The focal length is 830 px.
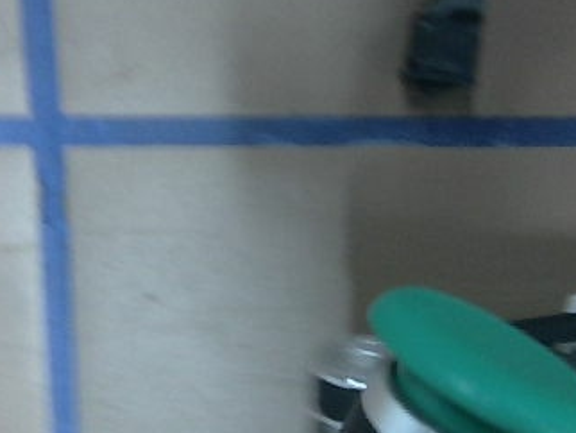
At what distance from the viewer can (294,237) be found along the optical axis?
276 mm

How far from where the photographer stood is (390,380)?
14.7 centimetres

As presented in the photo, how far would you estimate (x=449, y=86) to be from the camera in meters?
0.260

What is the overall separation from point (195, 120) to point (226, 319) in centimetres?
7.0

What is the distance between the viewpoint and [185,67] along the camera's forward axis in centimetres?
25.8

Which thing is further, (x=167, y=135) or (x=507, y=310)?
(x=507, y=310)

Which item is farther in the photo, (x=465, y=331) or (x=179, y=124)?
(x=179, y=124)

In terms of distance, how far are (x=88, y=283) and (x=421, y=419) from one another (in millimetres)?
168

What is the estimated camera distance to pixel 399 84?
0.260m

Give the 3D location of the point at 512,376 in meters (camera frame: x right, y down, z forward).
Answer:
(0.038, 0.027, 0.141)

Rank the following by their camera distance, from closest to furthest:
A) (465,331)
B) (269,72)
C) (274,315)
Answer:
(465,331) → (269,72) → (274,315)

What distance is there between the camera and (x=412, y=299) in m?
0.158

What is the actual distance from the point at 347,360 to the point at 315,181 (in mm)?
69

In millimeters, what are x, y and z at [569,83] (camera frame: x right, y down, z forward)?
(88, -42, 261)

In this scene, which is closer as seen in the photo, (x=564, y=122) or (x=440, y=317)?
(x=440, y=317)

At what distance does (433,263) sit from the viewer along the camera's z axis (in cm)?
27.9

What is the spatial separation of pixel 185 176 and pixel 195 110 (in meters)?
0.022

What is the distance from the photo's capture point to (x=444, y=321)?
0.152m

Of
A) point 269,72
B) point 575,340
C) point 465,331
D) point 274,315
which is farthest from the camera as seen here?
point 274,315

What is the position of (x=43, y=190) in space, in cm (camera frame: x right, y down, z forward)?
(-7.9, -0.8, 27.0)

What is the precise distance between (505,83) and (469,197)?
3.8cm

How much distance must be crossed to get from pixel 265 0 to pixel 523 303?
133mm

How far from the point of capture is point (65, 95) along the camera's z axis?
260 mm
